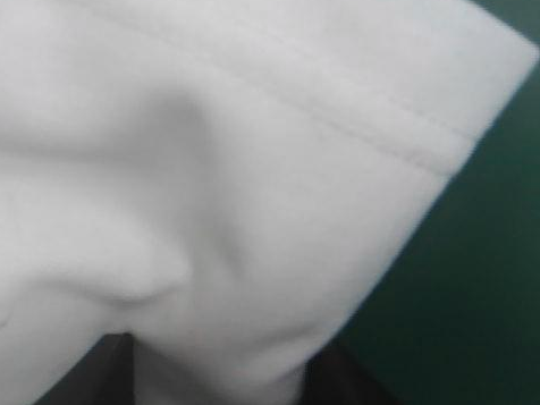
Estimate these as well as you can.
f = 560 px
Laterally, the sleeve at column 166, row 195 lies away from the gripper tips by 1.1 centimeters left.
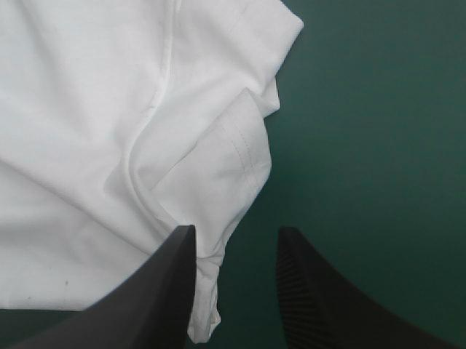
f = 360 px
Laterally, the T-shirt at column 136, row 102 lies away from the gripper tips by 5.9 centimeters left.
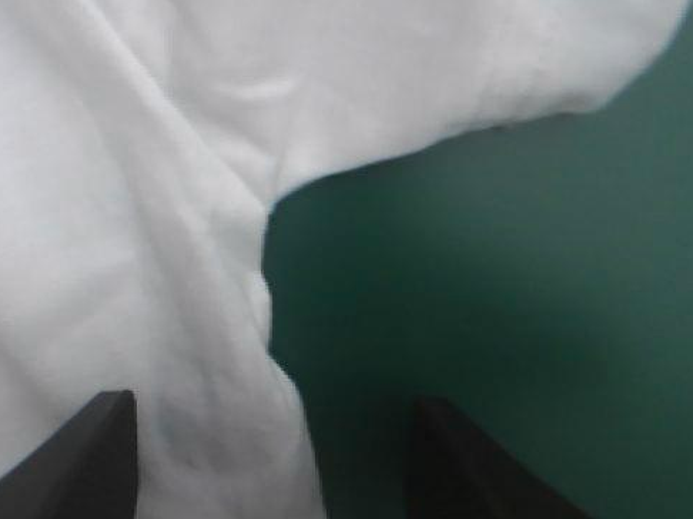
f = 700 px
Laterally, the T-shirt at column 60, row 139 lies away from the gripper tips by 3.8 centimeters left.
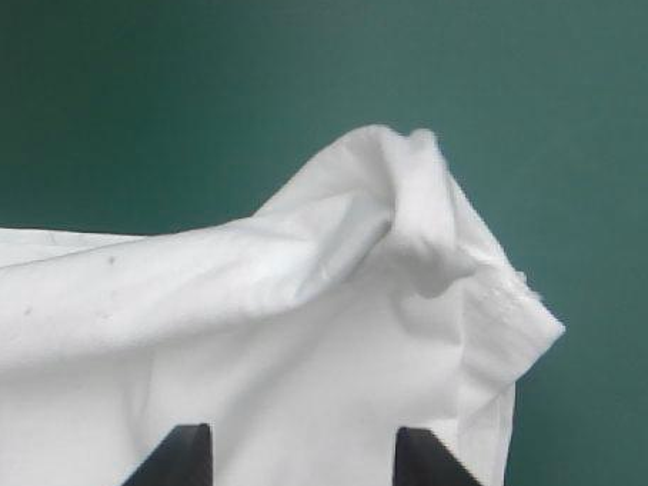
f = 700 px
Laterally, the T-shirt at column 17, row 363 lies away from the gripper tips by 9.3 centimeters left.
